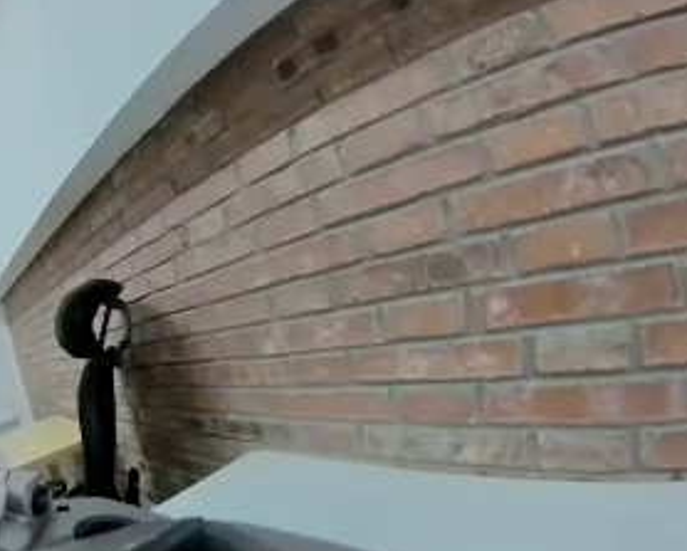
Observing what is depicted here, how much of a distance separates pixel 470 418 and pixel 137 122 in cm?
73.3

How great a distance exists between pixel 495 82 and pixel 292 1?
285 millimetres

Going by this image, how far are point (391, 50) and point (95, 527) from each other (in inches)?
23.04

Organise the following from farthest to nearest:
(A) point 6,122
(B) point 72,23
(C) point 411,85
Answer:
1. (A) point 6,122
2. (B) point 72,23
3. (C) point 411,85

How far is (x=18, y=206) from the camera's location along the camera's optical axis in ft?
2.846

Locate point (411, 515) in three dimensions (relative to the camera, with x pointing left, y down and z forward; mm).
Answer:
(-95, 277, 401)

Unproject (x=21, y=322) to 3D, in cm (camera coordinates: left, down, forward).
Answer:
(158.0, 18.3, 139.5)

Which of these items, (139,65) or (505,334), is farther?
(139,65)

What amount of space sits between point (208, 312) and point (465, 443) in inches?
19.64

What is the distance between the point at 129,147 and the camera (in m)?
0.690

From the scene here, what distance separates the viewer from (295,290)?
58.5 centimetres

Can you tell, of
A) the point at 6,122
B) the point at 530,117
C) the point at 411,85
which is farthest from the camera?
the point at 6,122

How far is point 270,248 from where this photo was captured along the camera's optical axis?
0.603m

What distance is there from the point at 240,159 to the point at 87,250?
656 mm

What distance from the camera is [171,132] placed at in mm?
690

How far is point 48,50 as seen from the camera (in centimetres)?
67.6

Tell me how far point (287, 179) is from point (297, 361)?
0.947ft

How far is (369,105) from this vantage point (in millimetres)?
501

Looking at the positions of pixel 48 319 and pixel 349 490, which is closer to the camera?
pixel 349 490

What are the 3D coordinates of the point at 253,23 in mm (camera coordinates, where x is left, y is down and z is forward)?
(107, -367, 495)

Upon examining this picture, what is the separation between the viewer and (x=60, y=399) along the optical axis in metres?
1.213

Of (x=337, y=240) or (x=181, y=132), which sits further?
(x=181, y=132)

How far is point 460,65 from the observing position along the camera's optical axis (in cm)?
44.1
